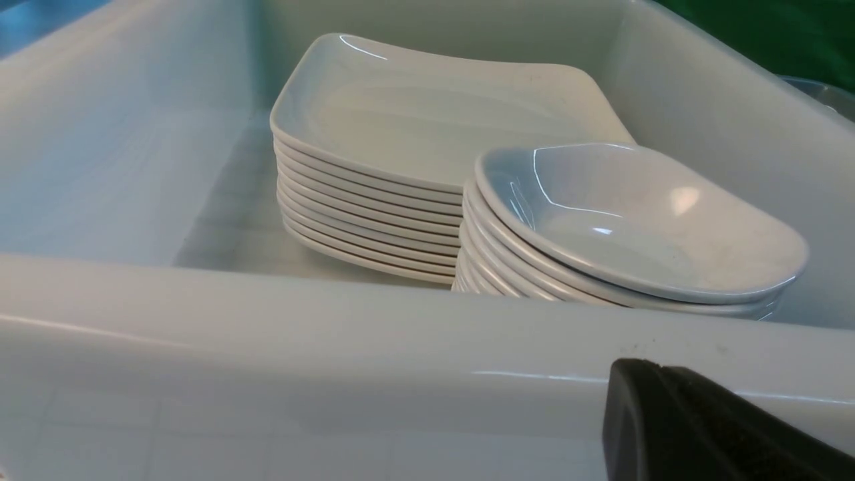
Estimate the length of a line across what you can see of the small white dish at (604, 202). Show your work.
Real size ≈ 13.2 cm
Edge pixels: (477, 162), (798, 275)
Apparent size = √((798 - 477)² + (275 - 162)²) = 340 px
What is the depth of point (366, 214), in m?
0.33
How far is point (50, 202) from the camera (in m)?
0.24
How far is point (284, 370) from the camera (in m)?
0.13
